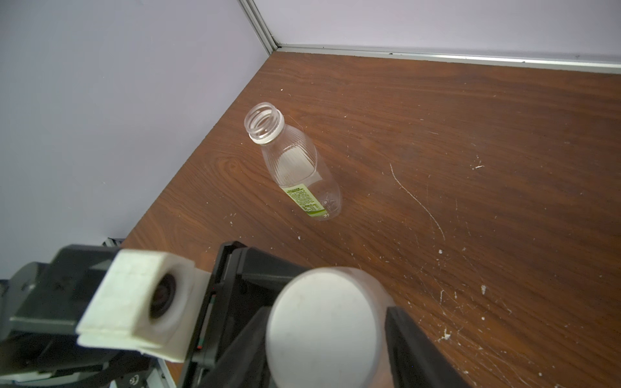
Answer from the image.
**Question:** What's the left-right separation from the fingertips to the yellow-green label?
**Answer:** The arm's lateral step to align the jaws with the yellow-green label is 3.1 centimeters left.

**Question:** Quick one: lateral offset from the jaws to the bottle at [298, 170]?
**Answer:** I need to move sideways to line up with the bottle at [298, 170], and the move is 2.9 centimeters left.

